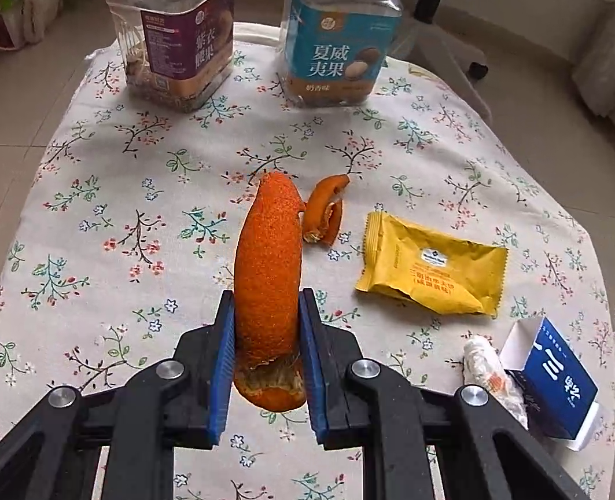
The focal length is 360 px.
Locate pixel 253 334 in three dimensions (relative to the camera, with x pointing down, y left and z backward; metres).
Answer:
(0.026, 0.016, -0.105)

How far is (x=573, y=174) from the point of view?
0.845 m

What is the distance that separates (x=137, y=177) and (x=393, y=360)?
0.253m

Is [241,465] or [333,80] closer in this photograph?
[241,465]

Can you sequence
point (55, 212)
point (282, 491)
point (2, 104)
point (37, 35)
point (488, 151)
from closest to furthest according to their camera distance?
1. point (282, 491)
2. point (55, 212)
3. point (488, 151)
4. point (2, 104)
5. point (37, 35)

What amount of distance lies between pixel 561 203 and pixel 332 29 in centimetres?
83.9

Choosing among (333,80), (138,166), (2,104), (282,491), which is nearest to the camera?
(282,491)

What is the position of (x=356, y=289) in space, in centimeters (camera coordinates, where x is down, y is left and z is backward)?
(3.0, -3.7, -26.9)

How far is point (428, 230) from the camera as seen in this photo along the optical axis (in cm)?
28.9

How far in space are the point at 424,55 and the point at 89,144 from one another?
0.789 meters

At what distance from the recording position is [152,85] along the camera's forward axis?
287 mm

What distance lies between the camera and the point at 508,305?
0.948 feet

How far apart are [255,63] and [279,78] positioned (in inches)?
1.32

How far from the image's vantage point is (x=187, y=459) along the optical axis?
193mm

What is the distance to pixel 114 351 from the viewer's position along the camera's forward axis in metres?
0.213

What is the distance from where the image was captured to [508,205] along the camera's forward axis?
1.115 ft

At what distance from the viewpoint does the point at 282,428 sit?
21.5 centimetres

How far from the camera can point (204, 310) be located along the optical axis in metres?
0.239

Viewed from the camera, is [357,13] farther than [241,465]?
Yes

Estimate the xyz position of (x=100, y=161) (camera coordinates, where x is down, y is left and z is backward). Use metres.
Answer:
(-0.077, 0.184, -0.272)

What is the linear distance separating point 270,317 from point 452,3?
4.488ft

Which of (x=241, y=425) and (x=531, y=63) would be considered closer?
(x=241, y=425)

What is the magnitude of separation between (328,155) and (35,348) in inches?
11.56
